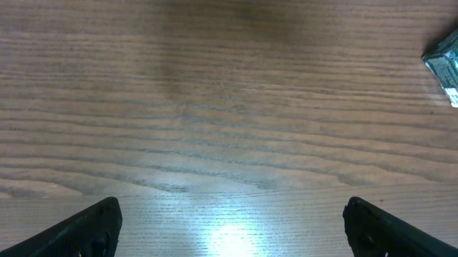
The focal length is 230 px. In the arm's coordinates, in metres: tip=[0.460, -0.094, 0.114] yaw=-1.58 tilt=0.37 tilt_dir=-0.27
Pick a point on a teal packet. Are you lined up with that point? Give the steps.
Teal packet: at (441, 60)
Spot straight below the gripper: (216, 152)
Offset right in the image ~ 0.202 m
Offset up in the image ~ 0.085 m
Image right, in the arm's axes = (cos(yaw), sin(yaw)) = (cos(-1.58), sin(-1.58)) = (-0.009, -1.000)
Image up, in the arm's axes = (-sin(yaw), cos(yaw)) = (1.000, -0.009)
Move = offset right * image right + offset up * image up = 0.202 * (-0.009, -1.000) + 0.085 * (1.000, -0.009) = (0.083, -0.203) m
New position = tip + move = (0.460, -0.094) + (0.083, -0.203) = (0.543, -0.297) m
Distance to move = sqrt(0.083**2 + (-0.203)**2) = 0.219 m
Lined up (within 0.02 m)? 0.219 >= 0.02, so no
